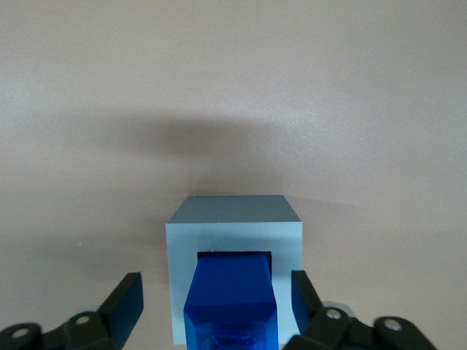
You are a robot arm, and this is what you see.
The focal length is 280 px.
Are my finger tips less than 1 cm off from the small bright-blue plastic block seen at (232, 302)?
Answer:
No
